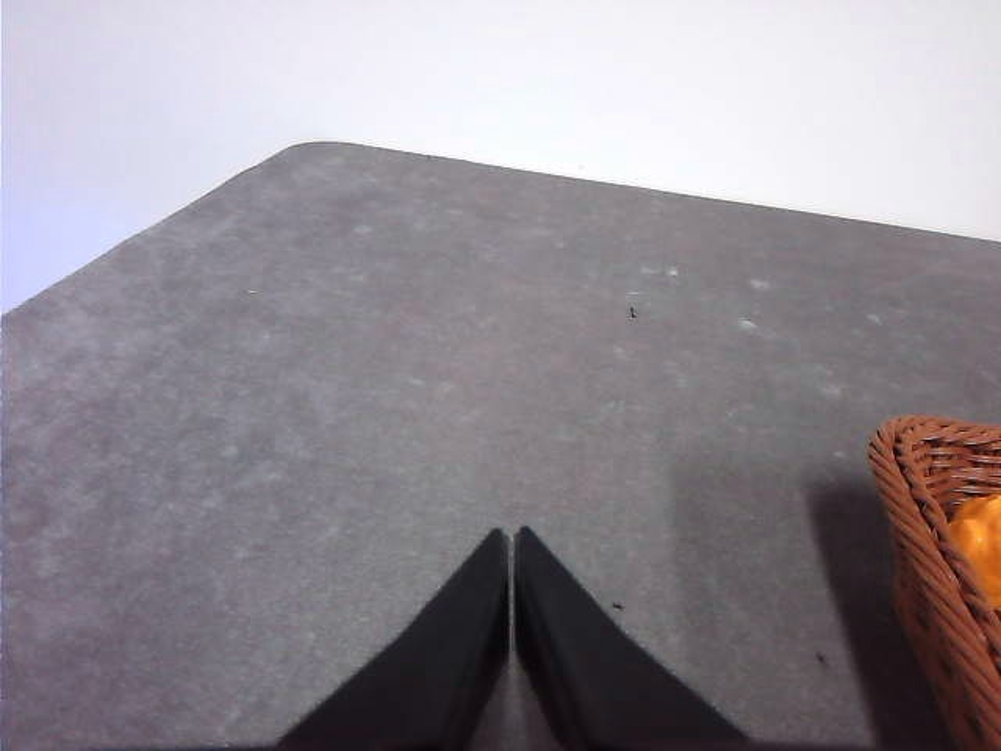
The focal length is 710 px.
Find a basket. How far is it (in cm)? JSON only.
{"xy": [939, 564], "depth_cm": 21.7}
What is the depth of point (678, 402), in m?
0.399
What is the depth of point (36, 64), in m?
0.732
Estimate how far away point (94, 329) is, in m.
0.396
